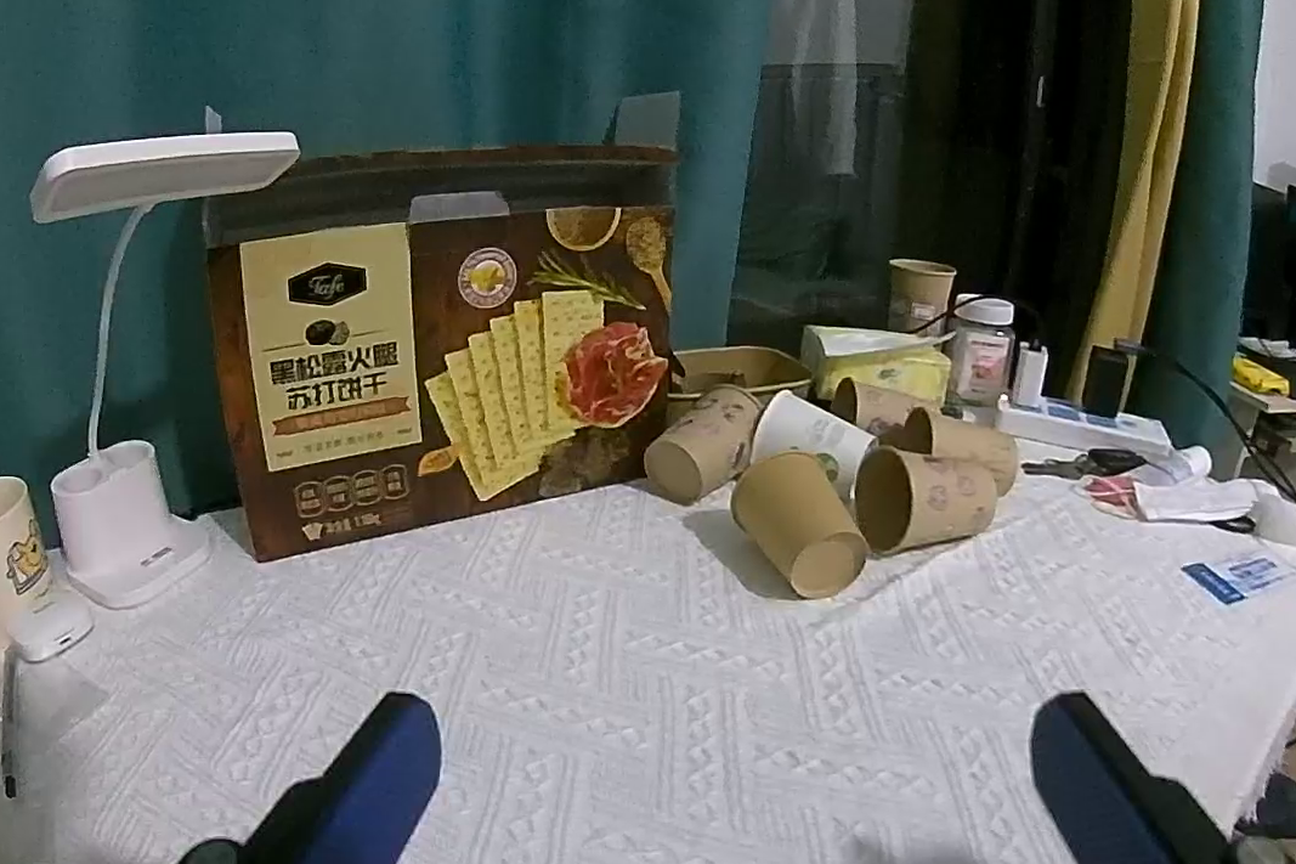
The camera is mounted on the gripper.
<question>Say which is nearer to the lens: the brown paper cup at <791, 510> or the white paper cup at <791, 423>. Reply in plain English.</question>
<answer>The brown paper cup is nearer the lens.</answer>
<question>Can I get the width of the brown paper cup at <791, 510>? I need it in mm. Reply in plain English.</question>
<answer>57 millimeters wide.</answer>
<question>Along whichever side is longest, how long is the brown paper cup at <791, 510>? I need it in mm. Reply in plain English.</question>
<answer>I make the brown paper cup at <791, 510> about 96 millimeters.</answer>
<question>The cracker box at <440, 336> is how far from the camera? I need it in mm. Reply in plain English.</question>
<answer>The depth is 453 millimeters.</answer>
<question>Kindly provide the distance between the cracker box at <440, 336> and the brown paper cup at <791, 510>. I need it in mm. Reply in plain English.</question>
<answer>About 252 millimeters.</answer>
